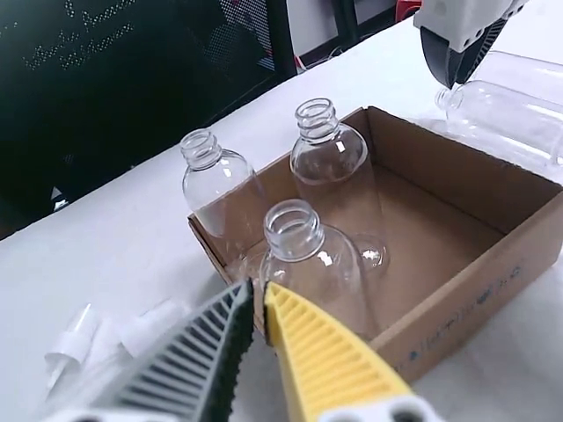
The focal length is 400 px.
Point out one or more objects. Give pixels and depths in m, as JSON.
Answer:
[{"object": "blurred white plastic spray tops", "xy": [150, 326], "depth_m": 0.292}]

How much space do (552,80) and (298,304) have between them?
13.79 inches

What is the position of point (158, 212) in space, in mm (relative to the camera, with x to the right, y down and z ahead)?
(-133, -3, 429)

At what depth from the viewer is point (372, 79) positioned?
47.4cm

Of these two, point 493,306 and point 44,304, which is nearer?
point 493,306

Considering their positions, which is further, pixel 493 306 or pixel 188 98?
pixel 188 98

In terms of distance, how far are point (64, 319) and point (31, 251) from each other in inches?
6.33

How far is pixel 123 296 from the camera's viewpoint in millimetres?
347

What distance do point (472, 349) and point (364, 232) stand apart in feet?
0.315

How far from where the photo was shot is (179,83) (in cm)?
65.0

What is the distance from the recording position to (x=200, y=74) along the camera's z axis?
0.663 meters

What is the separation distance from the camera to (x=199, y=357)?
96 millimetres

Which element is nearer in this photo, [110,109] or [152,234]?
[152,234]

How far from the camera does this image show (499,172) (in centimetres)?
24.1

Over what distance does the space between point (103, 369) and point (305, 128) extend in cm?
22.8

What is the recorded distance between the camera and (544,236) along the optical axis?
0.209 meters

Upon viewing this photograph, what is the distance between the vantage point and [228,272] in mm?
278

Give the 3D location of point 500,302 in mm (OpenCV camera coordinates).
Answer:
(122, 49, 224)
